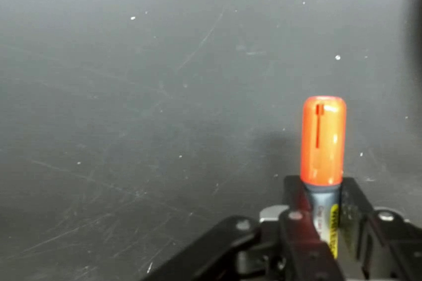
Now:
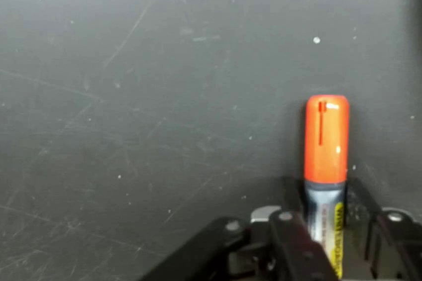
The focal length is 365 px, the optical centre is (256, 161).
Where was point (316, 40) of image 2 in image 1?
[337, 57]
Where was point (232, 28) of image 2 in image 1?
[275, 46]
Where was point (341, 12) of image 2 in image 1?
[356, 37]
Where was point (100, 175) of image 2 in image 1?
[165, 155]
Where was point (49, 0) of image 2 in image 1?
[138, 20]
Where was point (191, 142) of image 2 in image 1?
[238, 131]
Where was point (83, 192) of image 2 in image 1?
[151, 168]
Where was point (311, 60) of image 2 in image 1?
[332, 72]
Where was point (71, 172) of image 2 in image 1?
[143, 151]
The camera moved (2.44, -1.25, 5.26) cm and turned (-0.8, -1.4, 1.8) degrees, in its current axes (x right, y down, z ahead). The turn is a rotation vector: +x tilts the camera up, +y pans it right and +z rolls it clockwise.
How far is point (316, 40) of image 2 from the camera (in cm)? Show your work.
In image 1: (337, 57)
Lens distortion: small
With the camera's turn undone = (337, 57) rotated by (0.8, 1.4, -1.8) degrees = (343, 48)
Shift in x = 343 - 316 = 27 px
Pixels from centre = 343 - 256 = 87 px
Depth = (focal length * move right - pixels from centre * move ahead) / shift = (365 * 2.44 - 87 * 5.26) / 27 = (890.6 - 457.62) / 27 = 432.98 / 27 = 16.0 cm
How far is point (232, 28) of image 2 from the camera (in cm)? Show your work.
In image 1: (275, 46)
Lens distortion: small
With the camera's turn undone = (275, 46) rotated by (0.8, 1.4, -1.8) degrees = (280, 40)
Shift in x = 280 - 232 = 48 px
Pixels from centre = 280 - 256 = 24 px
Depth = (focal length * move right - pixels from centre * move ahead) / shift = (365 * 2.44 - 24 * 5.26) / 48 = (890.6 - 126.24) / 48 = 764.36 / 48 = 15.9 cm
